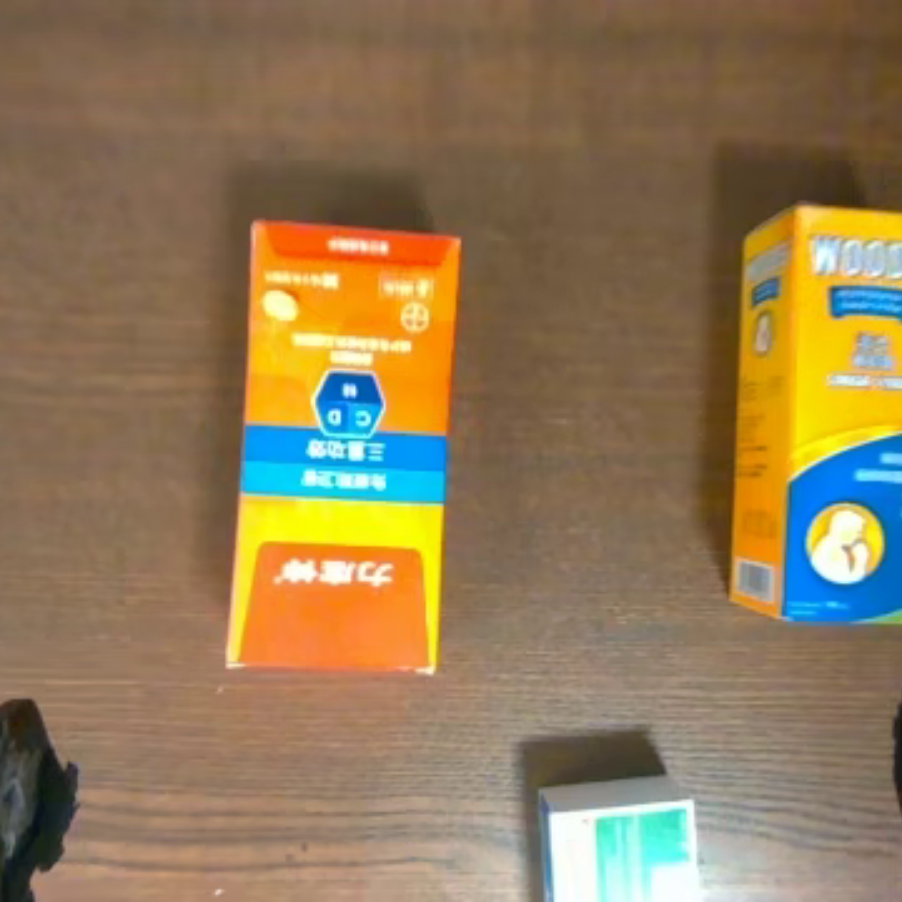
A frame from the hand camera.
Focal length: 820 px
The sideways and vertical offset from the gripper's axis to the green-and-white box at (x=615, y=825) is 6.2 centimetres right and 17.0 centimetres down.
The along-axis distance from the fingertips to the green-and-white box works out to 13.4 centimetres.
